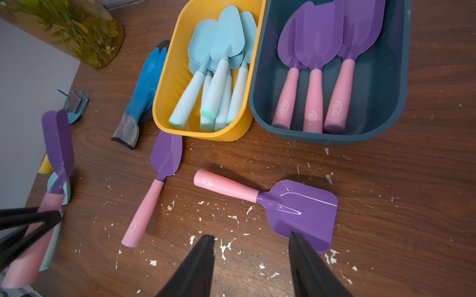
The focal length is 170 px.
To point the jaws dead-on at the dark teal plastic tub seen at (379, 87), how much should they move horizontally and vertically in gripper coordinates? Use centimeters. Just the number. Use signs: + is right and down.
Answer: 17.4, -5.8
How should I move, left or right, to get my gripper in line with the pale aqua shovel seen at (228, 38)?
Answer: left
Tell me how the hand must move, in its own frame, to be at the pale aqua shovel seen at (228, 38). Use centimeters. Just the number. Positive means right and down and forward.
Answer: -3.2, -12.0, 28.0
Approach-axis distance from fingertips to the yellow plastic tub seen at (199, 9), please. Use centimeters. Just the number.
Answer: 32.0
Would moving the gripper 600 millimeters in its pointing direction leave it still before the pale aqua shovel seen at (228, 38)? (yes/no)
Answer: No.
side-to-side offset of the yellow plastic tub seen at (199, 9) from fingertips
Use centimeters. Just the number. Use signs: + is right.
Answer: -9.0
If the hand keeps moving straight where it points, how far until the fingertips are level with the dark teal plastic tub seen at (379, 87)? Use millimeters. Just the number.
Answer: 170
